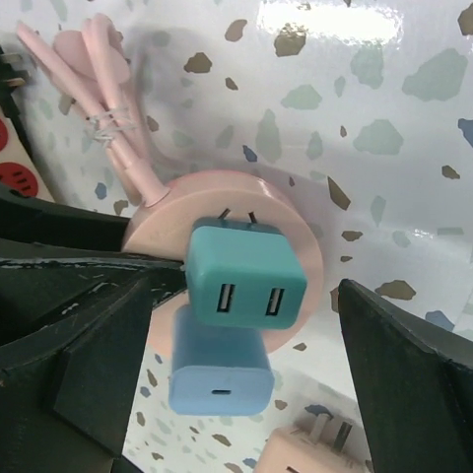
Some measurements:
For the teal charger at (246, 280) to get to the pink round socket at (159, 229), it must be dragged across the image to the left.
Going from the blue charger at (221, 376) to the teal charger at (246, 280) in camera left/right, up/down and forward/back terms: 1 centimetre to the right, 4 centimetres up and 2 centimetres back.
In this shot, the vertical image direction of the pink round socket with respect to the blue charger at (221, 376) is up.
